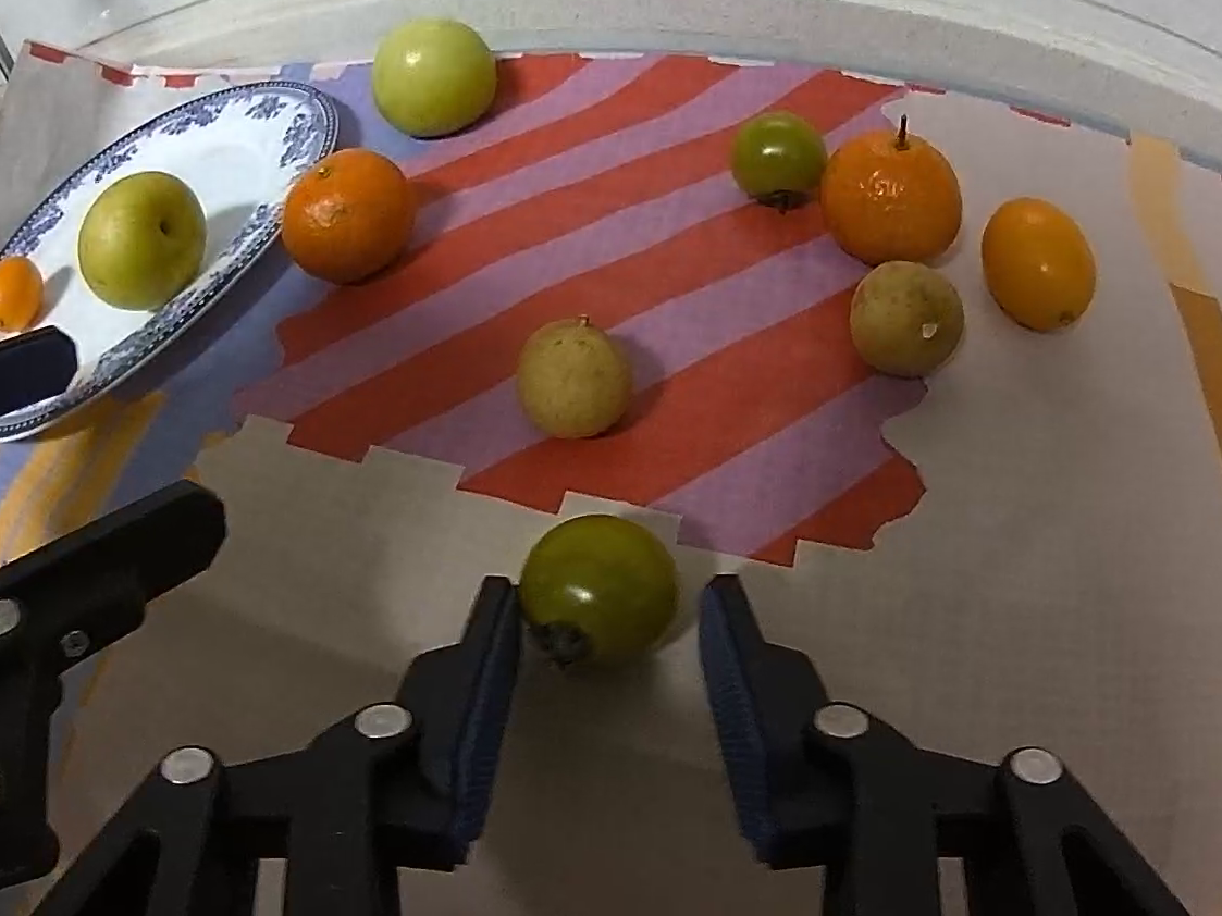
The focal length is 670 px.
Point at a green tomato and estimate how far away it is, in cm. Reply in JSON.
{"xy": [596, 581], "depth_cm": 11.0}
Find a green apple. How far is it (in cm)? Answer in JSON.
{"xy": [143, 233], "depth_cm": 16.9}
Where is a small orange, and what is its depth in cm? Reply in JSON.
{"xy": [348, 208], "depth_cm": 17.2}
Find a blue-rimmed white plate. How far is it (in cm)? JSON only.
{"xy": [239, 145], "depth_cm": 25.5}
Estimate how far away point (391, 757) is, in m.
0.070
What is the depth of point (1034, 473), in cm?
13.4
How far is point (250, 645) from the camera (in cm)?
12.9
